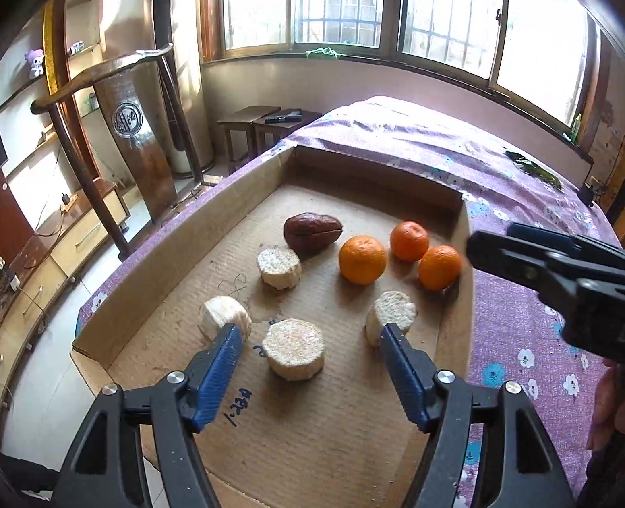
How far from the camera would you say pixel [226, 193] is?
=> 203 mm.
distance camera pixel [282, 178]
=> 270 mm.
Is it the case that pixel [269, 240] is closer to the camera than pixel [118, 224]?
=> Yes.
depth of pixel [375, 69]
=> 1044 mm.
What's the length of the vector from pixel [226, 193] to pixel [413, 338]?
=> 189 mm.
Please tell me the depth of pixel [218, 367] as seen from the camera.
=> 82 mm.
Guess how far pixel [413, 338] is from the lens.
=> 153 mm.
